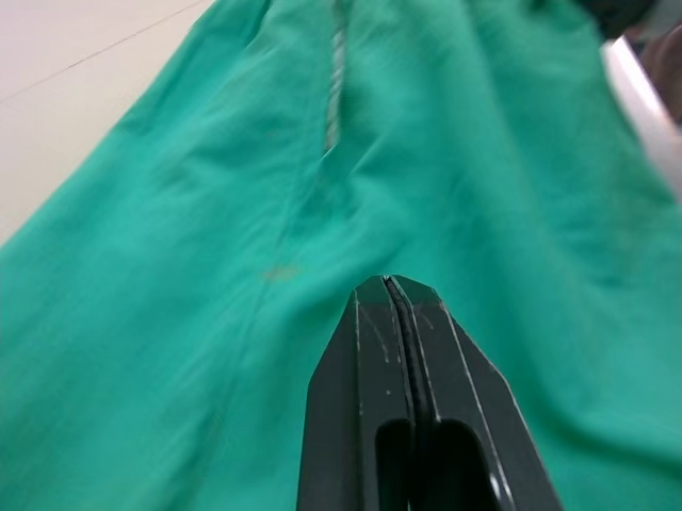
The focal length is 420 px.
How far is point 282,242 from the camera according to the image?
14.3 cm

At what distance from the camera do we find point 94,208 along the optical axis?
15.0cm

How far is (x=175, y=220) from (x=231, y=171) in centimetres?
2.9

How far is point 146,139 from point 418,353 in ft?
0.509

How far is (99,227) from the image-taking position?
144 mm

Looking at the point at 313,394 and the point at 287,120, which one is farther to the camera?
the point at 287,120

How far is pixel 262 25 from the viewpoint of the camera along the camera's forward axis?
204 millimetres

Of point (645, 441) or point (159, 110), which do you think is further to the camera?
point (159, 110)

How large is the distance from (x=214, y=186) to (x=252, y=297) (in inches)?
1.91

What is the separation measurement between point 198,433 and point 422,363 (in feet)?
0.229

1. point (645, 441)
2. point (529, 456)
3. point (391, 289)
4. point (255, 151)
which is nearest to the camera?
point (529, 456)

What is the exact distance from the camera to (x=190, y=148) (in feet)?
0.524

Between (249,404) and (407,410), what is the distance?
6.4 cm

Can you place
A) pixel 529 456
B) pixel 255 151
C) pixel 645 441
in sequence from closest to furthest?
pixel 529 456 < pixel 645 441 < pixel 255 151

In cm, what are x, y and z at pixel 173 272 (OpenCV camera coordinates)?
(-5.3, 0.6, 13.3)

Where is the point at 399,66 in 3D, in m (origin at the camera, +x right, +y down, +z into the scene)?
(0.025, -0.079, 0.175)

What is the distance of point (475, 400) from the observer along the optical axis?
6.0 cm

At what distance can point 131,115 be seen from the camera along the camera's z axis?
0.181 meters

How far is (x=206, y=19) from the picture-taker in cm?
21.2

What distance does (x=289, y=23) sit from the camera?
197 mm

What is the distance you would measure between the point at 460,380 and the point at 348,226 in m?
0.088

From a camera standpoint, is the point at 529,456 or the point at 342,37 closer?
the point at 529,456

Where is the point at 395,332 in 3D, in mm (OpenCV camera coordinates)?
(9, 13, 69)
